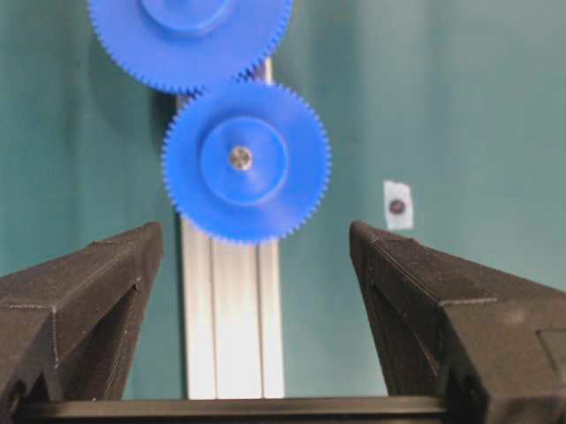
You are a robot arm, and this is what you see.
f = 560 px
point column 212, row 37 further than 66 centimetres from cam
1. No
2. Yes
1. No
Can you tell how far point column 373, row 150 is from the camera?
1. 8.3 centimetres
2. 3.9 centimetres
3. 38.8 centimetres
4. 18.0 centimetres
3. 38.8 centimetres
From this vantage point, how far off is point column 254, row 276?
1. 37.1 centimetres
2. 13.3 centimetres
3. 8.0 centimetres
4. 22.2 centimetres
1. 37.1 centimetres
